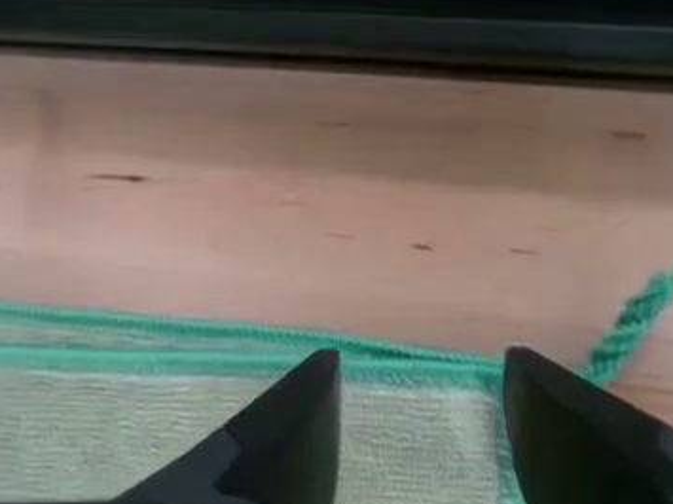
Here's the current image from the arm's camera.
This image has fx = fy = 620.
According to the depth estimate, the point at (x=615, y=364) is 13.4 cm from the camera.
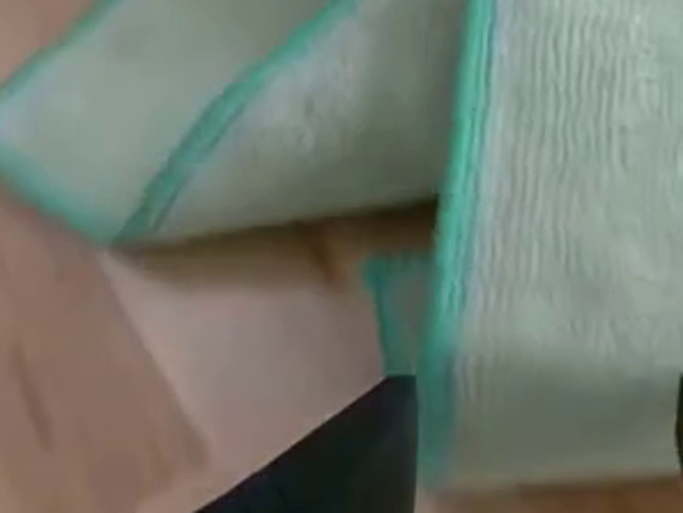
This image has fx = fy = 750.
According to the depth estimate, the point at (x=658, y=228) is 12.0 cm from the camera.
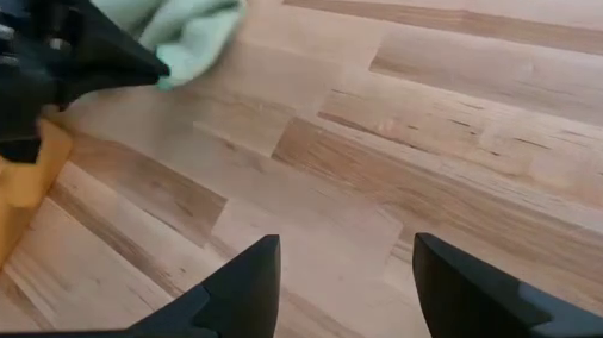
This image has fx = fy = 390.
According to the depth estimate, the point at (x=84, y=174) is 41.2 cm from the camera.
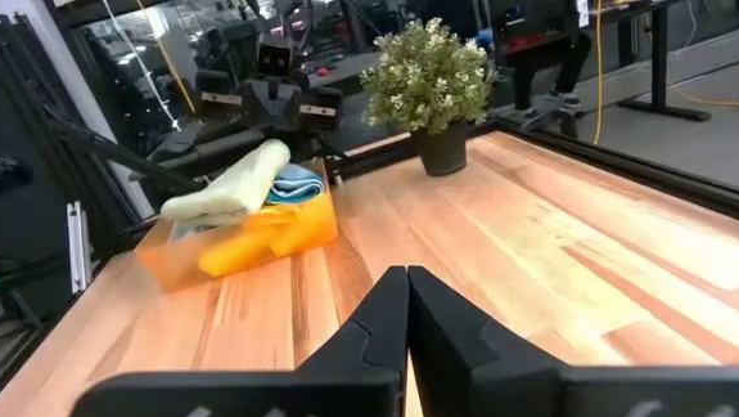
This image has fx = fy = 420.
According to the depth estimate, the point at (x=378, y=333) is 6.8 cm from the camera.
